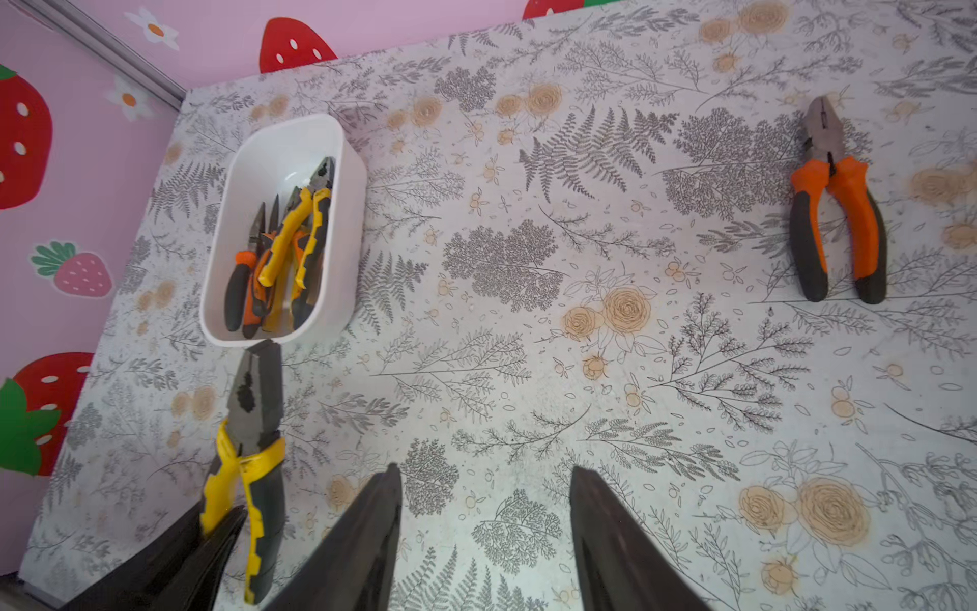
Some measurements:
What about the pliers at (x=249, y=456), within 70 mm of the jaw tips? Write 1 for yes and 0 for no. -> 0
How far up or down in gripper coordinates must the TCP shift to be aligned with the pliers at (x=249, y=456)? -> 68 mm down
